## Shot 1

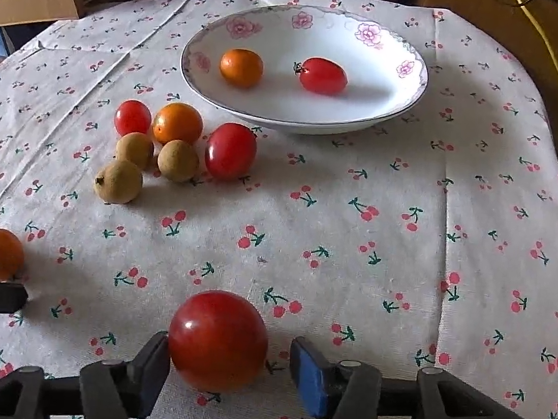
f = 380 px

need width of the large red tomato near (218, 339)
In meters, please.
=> 0.035 m
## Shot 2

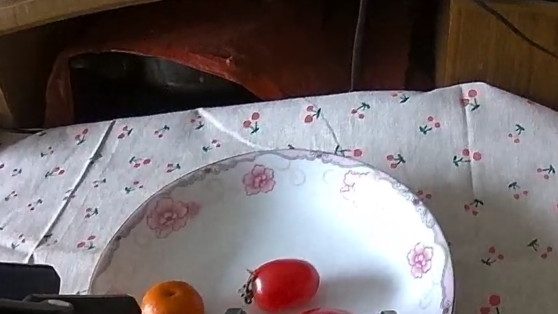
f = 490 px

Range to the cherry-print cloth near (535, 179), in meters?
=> 0.290 m
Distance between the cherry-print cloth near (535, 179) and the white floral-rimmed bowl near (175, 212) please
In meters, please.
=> 0.226 m
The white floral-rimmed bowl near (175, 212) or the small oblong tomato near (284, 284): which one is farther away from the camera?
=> The white floral-rimmed bowl
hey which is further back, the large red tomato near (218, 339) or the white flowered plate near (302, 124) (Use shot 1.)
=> The white flowered plate
